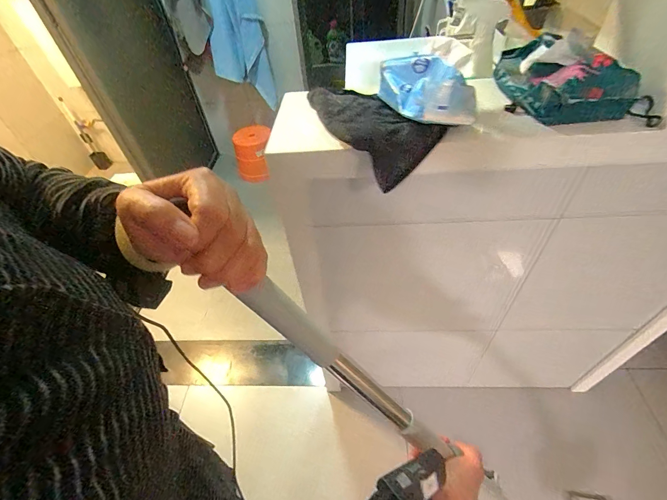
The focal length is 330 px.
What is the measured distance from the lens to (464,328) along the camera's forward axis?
85.6 cm

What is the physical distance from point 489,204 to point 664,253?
0.405 m

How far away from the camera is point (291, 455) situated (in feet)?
3.465

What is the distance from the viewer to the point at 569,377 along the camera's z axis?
1033 mm

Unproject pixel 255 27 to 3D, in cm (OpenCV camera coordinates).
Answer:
(-40.3, -115.3, 168.9)

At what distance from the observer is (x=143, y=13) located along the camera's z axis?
1657 mm

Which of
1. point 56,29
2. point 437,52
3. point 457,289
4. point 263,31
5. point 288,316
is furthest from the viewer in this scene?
point 263,31

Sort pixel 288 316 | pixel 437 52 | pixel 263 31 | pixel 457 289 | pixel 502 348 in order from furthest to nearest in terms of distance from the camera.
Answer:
pixel 263 31, pixel 502 348, pixel 457 289, pixel 437 52, pixel 288 316

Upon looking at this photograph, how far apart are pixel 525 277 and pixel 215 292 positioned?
43.79 inches

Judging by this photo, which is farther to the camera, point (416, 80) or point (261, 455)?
point (261, 455)

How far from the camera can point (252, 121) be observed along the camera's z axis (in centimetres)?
214.0

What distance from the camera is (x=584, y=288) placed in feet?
2.418

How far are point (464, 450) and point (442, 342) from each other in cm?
53.9

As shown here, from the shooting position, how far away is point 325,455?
1045 mm

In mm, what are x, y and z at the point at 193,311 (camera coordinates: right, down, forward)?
(-571, 251, 1329)

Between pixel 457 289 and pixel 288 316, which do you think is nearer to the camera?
pixel 288 316

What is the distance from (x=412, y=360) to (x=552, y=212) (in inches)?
24.04

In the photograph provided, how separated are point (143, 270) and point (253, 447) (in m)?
1.007

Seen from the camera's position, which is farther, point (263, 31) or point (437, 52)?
point (263, 31)

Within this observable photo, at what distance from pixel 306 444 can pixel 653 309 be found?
40.23 inches

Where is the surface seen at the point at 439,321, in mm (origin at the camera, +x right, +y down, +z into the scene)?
(273, 185, 840)

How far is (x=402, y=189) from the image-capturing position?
510 mm

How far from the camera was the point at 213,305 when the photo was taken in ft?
4.422
